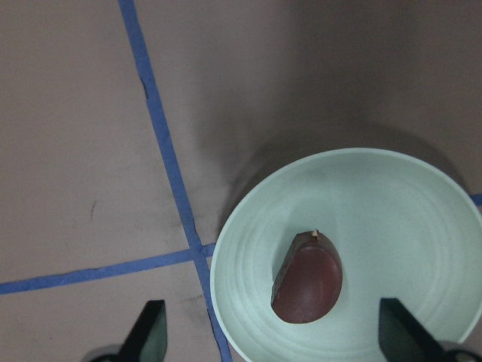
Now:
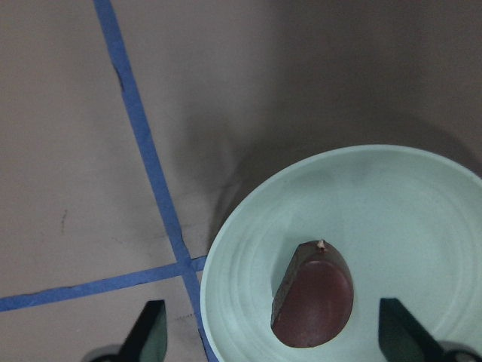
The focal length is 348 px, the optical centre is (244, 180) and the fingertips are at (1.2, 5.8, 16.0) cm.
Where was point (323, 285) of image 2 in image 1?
[316, 268]
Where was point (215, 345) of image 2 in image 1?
[222, 322]
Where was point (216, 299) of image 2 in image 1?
[223, 282]
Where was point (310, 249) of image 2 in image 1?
[305, 237]
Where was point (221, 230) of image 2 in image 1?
[228, 221]
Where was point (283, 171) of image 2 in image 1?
[282, 169]
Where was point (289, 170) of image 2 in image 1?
[288, 168]
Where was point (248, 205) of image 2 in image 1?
[251, 199]
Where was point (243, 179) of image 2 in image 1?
[249, 175]
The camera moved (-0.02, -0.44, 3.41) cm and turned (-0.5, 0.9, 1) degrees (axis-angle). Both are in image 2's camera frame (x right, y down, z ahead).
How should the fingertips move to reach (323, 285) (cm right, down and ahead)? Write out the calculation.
Match in image 1: (316, 268)
Lens distortion: small
Without the rotation = (316, 268) rotated by (0.5, -0.9, -1) degrees = (312, 263)
Shift in y = 263 − 285 = -22 px
Pixels from centre = 263 − 180 = 83 px
Depth = (focal length × move down − pixels from centre × move ahead) ÷ shift = (348 × (-0.44) − 83 × 3.41) ÷ (-22) = (-153.12 − 283.03) ÷ (-22) = -436.15 ÷ (-22) = 19.8 cm
Right of the camera = (x − centre x) × depth ÷ focal length = (323 − 244) × 19.8 ÷ 348 = 4.5 cm
Down from the camera = (y − centre y) × depth ÷ focal length = (285 − 180) × 19.8 ÷ 348 = 6.0 cm
From the fingertips = (right, down, depth) − fingertips = (4.5, 6.0, 19.8) − (1.2, 5.8, 16.0) = (3.3, 0.2, 3.8) cm
Would the fingertips close on that exact spot? no
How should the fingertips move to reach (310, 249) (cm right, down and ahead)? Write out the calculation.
Match in image 1: (305, 237)
Lens distortion: small
Without the rotation = (305, 237) rotated by (0.5, -0.9, -1) degrees = (300, 233)
Shift in y = 233 − 249 = -16 px
Pixels from centre = 233 − 180 = 53 px
Depth = (focal length × move down − pixels from centre × move ahead) ÷ shift = (348 × (-0.44) − 53 × 3.41) ÷ (-16) = (-153.12 − 180.73) ÷ (-16) = -333.85 ÷ (-16) = 20.9 cm
Right of the camera = (x − centre x) × depth ÷ focal length = (310 − 244) × 20.9 ÷ 348 = 4.0 cm
Down from the camera = (y − centre y) × depth ÷ focal length = (249 − 180) × 20.9 ÷ 348 = 4.1 cm
From the fingertips = (right, down, depth) − fingertips = (4.0, 4.1, 20.9) − (1.2, 5.8, 16.0) = (2.8, -1.7, 4.9) cm
Would the fingertips close on that exact spot? no
